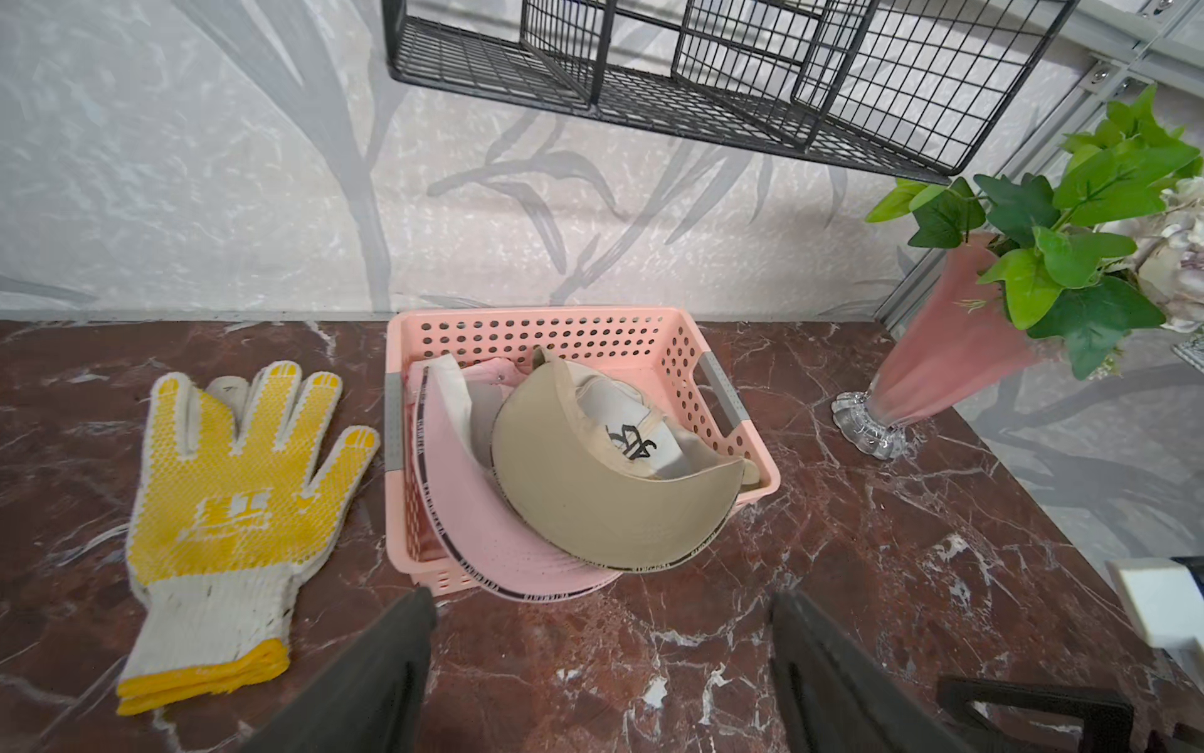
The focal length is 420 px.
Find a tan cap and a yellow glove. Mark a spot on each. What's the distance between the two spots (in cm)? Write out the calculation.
Tan cap: at (586, 501), depth ≈ 27.7 cm
Yellow glove: at (234, 489), depth ≈ 31.0 cm
Gap in the image plane ≈ 26.0 cm
Depth gap = 31.0 - 27.7 = 3.3 cm
Straight-line distance = sqrt(gap in the image plane^2 + depth gap^2) = sqrt(26.0^2 + 3.3^2) = 26.2 cm
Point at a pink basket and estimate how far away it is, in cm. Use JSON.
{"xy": [535, 317], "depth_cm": 40.7}
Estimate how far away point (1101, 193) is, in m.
0.267
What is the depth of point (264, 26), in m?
0.300
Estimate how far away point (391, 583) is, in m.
0.309
